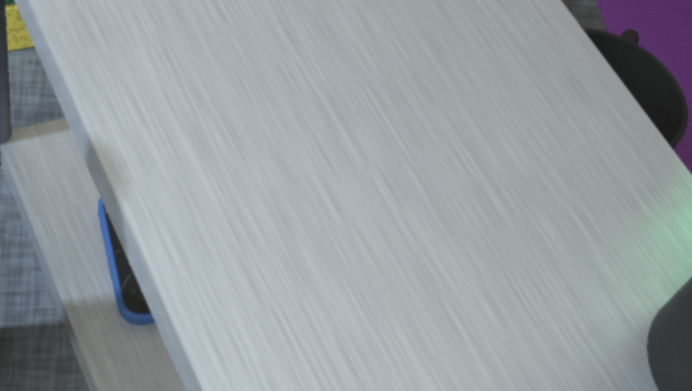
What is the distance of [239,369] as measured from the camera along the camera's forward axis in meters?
0.292

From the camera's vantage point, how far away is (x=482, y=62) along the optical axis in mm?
387

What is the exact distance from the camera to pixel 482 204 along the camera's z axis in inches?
13.65

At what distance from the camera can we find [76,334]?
44.4 centimetres

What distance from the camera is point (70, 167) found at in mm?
491

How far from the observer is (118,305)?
0.451m

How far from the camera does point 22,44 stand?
542mm
